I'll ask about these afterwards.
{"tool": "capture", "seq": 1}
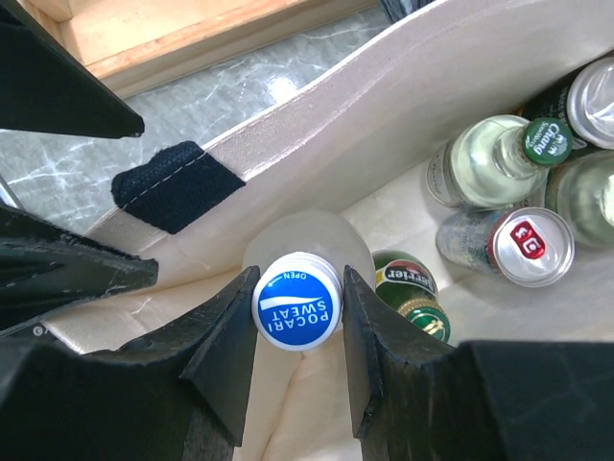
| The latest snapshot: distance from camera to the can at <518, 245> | 24.0 centimeters |
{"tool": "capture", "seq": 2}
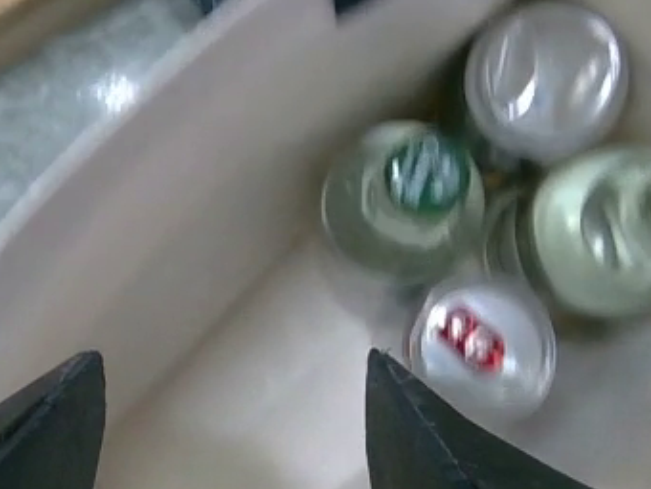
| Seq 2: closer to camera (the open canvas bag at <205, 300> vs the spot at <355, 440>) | the open canvas bag at <205, 300> |
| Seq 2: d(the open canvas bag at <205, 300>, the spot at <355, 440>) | 11.7 centimeters |
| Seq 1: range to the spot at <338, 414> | 23.0 centimeters |
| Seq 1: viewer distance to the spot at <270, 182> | 15.8 centimeters |
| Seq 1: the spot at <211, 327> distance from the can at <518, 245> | 21.8 centimeters |
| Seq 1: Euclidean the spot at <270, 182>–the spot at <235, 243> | 5.0 centimeters |
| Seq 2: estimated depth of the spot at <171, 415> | 39.3 centimeters |
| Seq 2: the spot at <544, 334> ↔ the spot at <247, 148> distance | 12.6 centimeters |
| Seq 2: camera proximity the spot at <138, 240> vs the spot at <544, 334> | the spot at <138, 240> |
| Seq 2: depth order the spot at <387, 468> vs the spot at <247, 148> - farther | the spot at <247, 148> |
